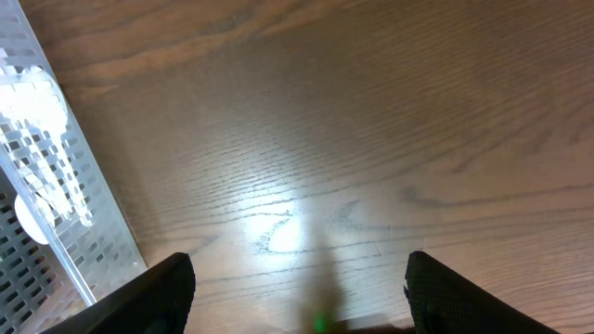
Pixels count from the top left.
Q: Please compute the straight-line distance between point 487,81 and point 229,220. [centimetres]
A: Around 28.7 centimetres.
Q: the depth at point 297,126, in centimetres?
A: Around 29.0 centimetres.
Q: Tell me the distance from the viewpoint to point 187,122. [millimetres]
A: Around 291 millimetres.
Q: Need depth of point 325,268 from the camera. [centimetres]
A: Around 35.0 centimetres.
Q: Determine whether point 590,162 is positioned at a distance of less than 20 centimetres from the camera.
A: No.
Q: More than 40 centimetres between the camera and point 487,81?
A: No.
